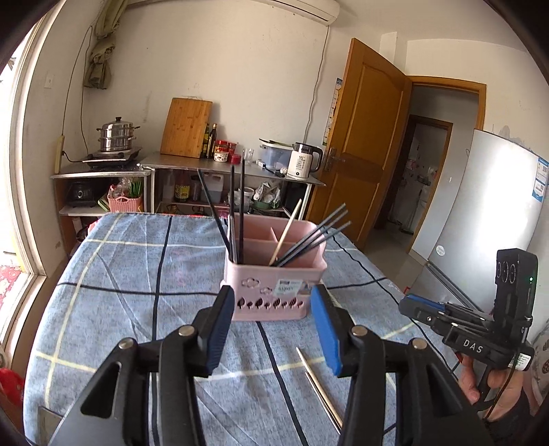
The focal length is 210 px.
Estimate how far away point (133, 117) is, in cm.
114.1
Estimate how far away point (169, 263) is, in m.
0.387
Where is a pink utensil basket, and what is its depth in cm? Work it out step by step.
Position in the image: (267, 293)
Edge pixels: (224, 265), (321, 276)
Apparent size = sqrt((321 - 224)^2 + (276 - 265)^2) = 98 px
True size ≈ 14.2 cm
Distance = focal length * true size / apparent size = 210 * 14.2 / 98 = 30.4 cm
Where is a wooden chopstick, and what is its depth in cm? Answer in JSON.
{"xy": [284, 233], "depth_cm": 31.8}
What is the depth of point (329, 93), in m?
1.516
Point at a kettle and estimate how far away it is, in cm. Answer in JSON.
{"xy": [302, 155], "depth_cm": 128.0}
